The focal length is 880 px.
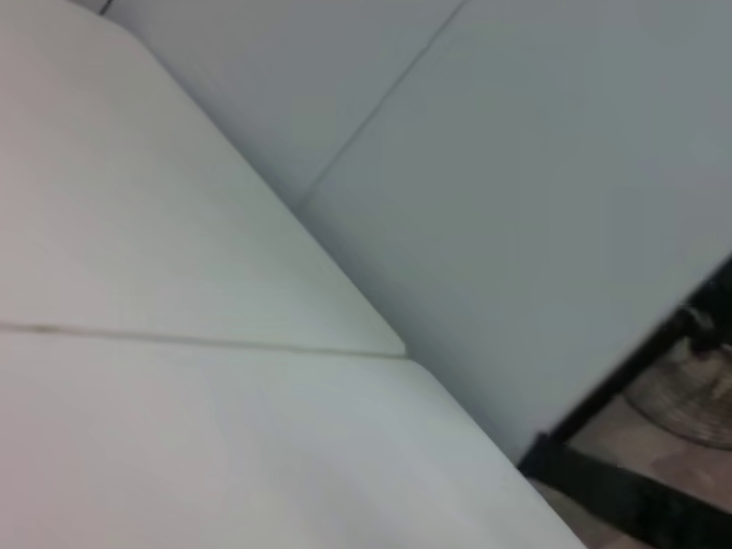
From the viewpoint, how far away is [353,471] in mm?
596

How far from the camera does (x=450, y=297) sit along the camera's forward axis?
3.068 ft

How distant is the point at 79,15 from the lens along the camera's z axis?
3.410 feet

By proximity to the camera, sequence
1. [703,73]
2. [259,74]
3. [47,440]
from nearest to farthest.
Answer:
1. [47,440]
2. [703,73]
3. [259,74]

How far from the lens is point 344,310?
84.5 cm

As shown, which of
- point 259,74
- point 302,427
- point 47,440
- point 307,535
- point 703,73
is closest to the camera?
point 47,440

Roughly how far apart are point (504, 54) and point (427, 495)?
0.482 meters

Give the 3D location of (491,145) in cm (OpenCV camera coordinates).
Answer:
(13.0, -13.4, 91.6)

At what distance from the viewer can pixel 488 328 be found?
923mm

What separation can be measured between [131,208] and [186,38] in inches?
17.48

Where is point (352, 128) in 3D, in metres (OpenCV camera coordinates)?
(-0.015, -0.162, 0.980)

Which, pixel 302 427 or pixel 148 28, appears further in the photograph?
pixel 148 28

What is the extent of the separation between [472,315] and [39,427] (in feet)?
1.890

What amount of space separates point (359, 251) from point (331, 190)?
7.7cm

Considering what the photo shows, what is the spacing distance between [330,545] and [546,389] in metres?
0.457

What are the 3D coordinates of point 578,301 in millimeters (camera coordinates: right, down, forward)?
(214, 27, 889)

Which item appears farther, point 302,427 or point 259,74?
point 259,74

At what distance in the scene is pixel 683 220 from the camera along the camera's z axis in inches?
33.56

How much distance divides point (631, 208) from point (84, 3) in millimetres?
686

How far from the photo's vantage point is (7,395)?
418 mm

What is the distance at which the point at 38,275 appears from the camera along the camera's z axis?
0.521 m

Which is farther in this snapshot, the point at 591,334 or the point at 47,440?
the point at 591,334

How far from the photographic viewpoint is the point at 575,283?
88.9 cm
